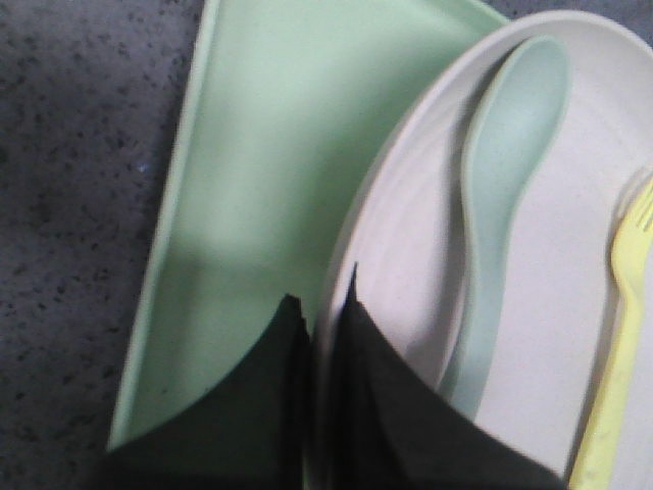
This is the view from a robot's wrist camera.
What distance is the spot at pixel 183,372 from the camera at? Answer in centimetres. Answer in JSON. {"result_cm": 13.0}
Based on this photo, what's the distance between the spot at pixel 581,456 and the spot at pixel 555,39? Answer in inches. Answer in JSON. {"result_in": 6.2}
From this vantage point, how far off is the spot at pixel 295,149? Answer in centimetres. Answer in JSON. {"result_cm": 15.5}
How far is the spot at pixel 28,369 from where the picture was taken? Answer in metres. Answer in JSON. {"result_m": 0.113}
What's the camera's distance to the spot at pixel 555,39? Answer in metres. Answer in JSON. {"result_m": 0.165}
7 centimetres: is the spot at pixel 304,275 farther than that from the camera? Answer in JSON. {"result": true}
